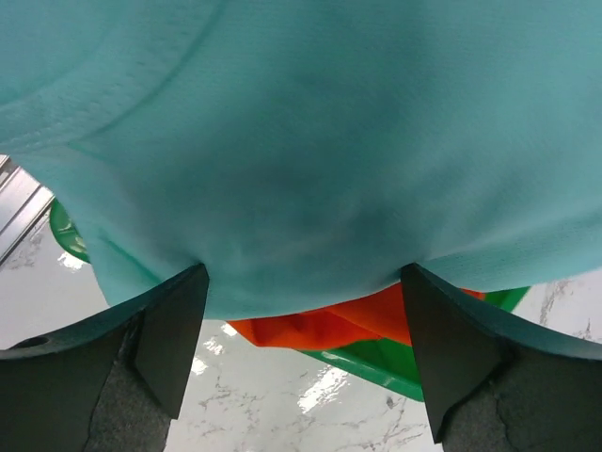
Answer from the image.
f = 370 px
(1) Compared with the orange shirt near (348, 325), is the mint-teal shirt near (310, 141) down or up in the picture?
Solution: up
(2) Please state how far the green crate near (372, 363) has to travel left/right, up/down and forward/back, in directions relative to the camera, to get to the orange shirt near (348, 325).
Solution: 1.8 centimetres to the left; 3.2 centimetres up; 3.4 centimetres back
(3) Imagine the robot picked up the mint-teal shirt near (310, 141) and placed it at the green crate near (372, 363). Would it have moved the object closer to the camera or farther from the camera?
Solution: farther
